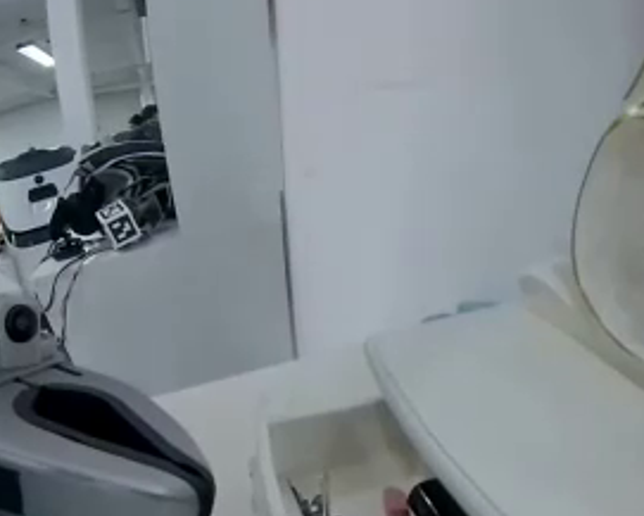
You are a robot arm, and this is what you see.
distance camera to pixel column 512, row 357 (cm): 18.8
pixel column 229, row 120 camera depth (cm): 77.5
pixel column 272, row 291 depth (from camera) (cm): 91.7
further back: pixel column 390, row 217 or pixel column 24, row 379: pixel column 390, row 217
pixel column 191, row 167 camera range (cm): 77.5
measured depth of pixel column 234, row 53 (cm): 73.5
